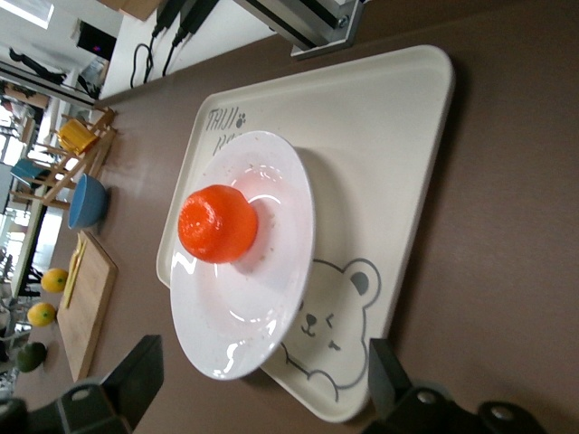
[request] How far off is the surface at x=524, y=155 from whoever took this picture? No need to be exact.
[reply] 0.19 m
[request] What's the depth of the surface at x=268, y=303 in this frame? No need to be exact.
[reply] 0.31 m
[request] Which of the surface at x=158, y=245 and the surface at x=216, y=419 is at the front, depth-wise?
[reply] the surface at x=216, y=419
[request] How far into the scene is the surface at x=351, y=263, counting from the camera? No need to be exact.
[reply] 0.25 m
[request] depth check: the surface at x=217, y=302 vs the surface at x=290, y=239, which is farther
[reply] the surface at x=217, y=302
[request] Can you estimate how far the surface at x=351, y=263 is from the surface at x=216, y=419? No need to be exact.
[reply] 0.21 m
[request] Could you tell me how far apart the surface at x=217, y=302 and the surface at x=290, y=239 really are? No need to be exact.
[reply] 0.11 m
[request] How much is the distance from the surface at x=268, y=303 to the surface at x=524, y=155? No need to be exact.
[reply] 0.22 m
